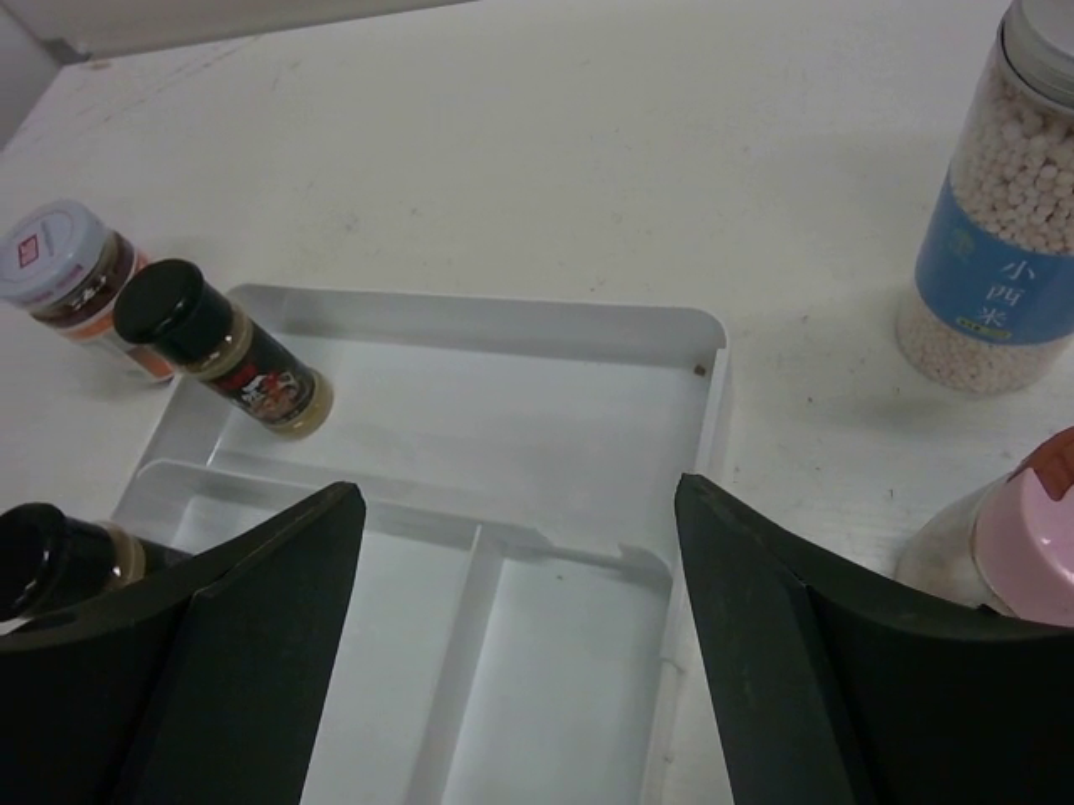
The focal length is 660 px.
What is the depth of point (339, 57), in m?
0.501
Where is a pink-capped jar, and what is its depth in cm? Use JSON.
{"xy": [997, 549], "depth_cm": 15.6}
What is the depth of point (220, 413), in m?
0.359
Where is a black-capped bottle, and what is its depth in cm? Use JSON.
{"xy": [170, 311], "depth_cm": 25.7}
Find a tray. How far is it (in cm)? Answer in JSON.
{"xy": [516, 440], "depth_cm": 30.9}
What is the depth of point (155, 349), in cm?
26.6
